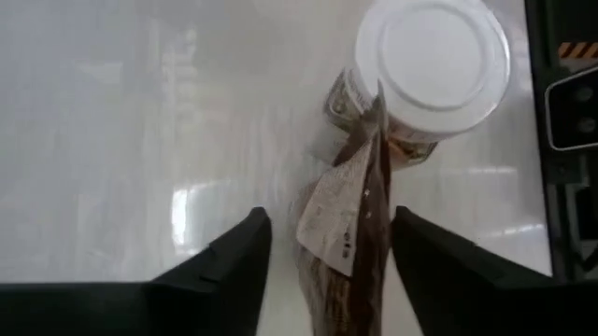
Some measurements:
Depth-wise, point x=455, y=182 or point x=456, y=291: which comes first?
Point x=456, y=291
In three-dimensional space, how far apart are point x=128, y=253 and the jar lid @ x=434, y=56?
7.2 in
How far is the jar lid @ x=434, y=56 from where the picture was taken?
3.2 in
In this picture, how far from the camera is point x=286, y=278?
7.0 in
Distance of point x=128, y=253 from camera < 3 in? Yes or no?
No
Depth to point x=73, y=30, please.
7.2 in
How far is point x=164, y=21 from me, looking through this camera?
7.4 in
